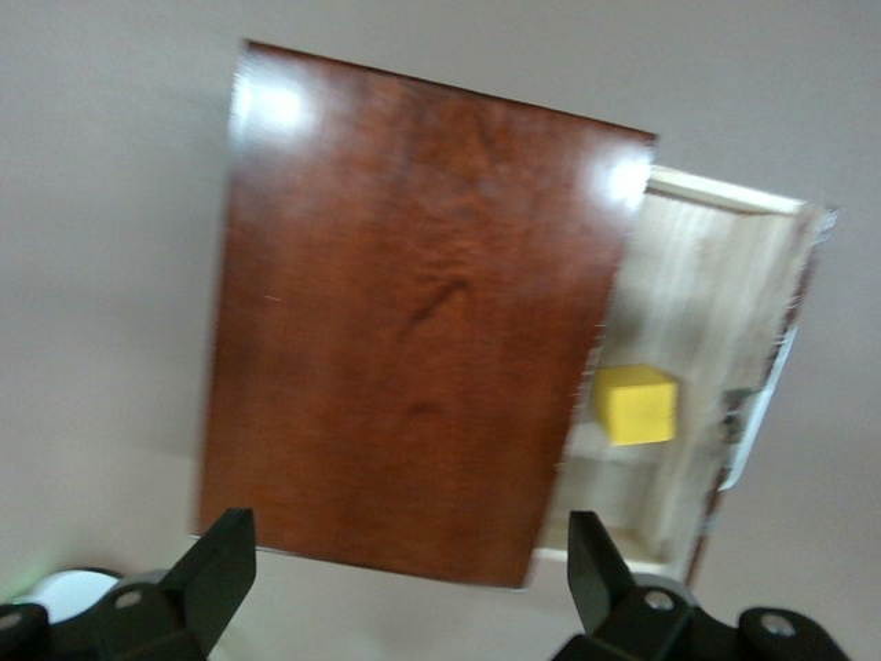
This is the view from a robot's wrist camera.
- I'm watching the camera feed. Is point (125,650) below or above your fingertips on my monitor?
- below
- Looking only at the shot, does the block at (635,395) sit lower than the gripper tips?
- no
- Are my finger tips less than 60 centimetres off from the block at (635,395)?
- yes
